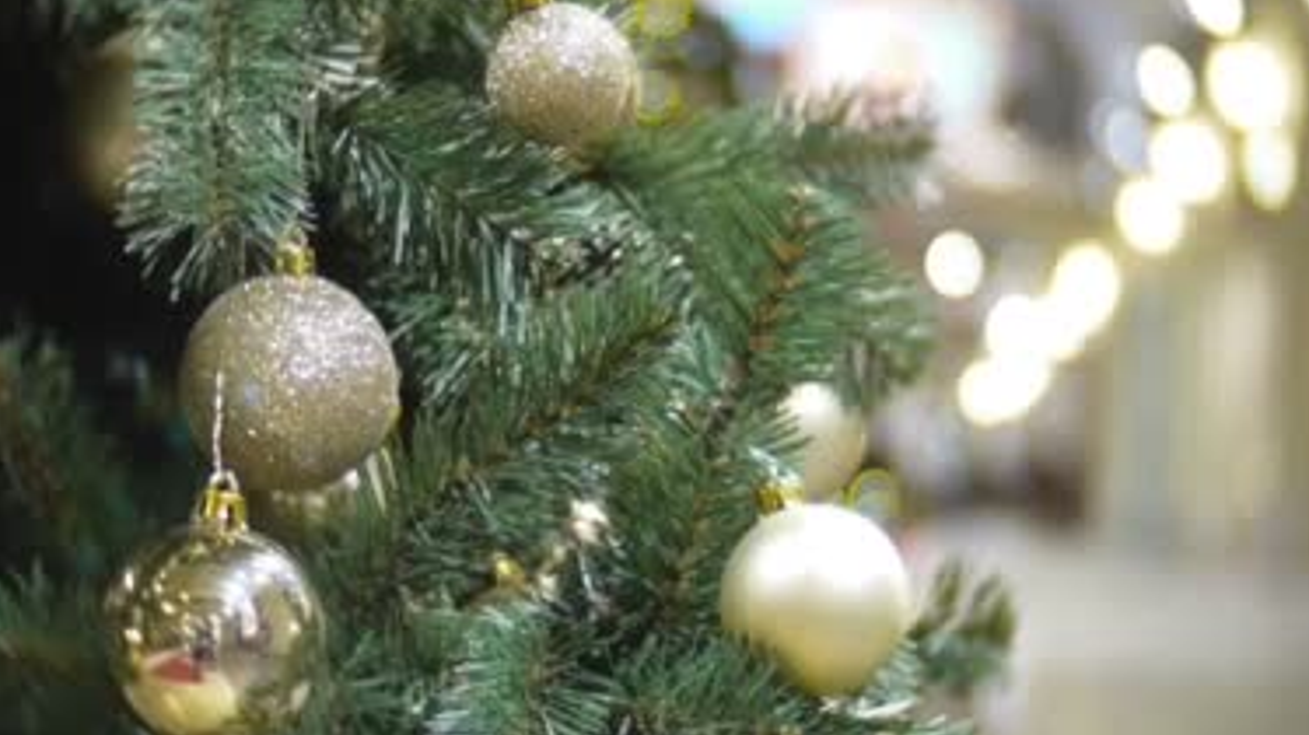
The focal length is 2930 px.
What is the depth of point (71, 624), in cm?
89.7
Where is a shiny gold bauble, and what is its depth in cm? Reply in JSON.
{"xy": [215, 631], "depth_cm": 79.9}
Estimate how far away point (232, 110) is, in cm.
85.1
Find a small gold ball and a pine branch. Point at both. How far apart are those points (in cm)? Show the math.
Small gold ball: at (292, 379), depth ≈ 81.9 cm
Pine branch: at (222, 99), depth ≈ 85.3 cm
Gap in the image plane ≈ 8.5 cm
Depth gap = 85.3 - 81.9 = 3.4 cm
Straight-line distance = sqrt(gap in the image plane^2 + depth gap^2) = sqrt(8.5^2 + 3.4^2) = 9.2 cm
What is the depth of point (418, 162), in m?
0.894
